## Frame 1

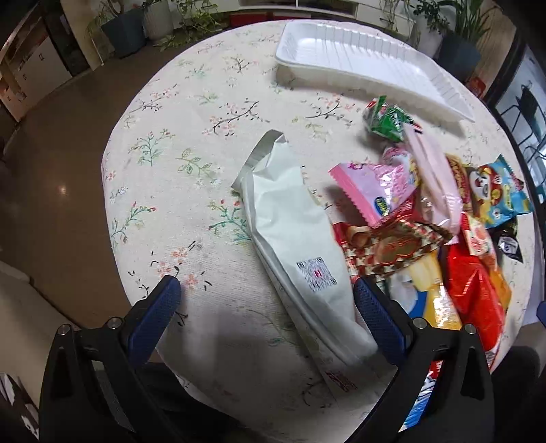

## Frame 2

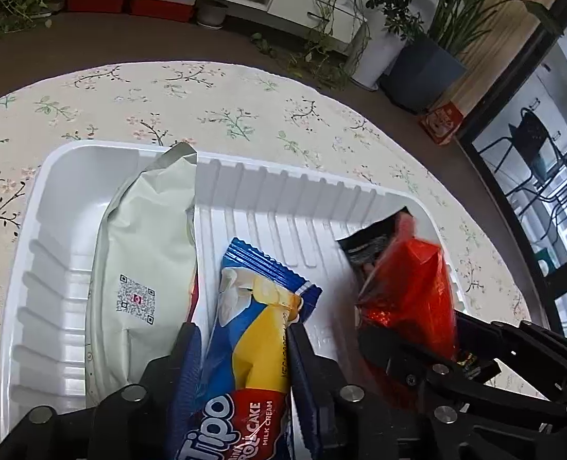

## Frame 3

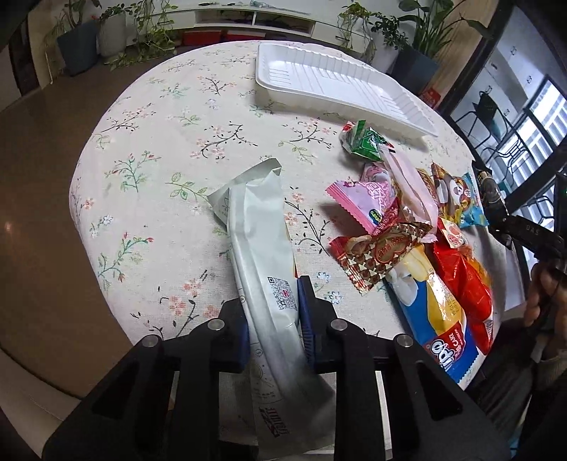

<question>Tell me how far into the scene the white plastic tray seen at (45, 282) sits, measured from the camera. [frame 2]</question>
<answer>0.117 meters.</answer>
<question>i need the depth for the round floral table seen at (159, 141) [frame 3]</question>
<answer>0.181 meters.</answer>
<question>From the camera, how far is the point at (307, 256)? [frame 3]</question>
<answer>0.164 meters.</answer>
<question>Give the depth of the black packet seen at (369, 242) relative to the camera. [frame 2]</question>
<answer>0.208 meters.</answer>
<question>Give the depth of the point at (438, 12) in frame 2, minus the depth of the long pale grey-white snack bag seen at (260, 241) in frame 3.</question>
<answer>1.532 meters.</answer>
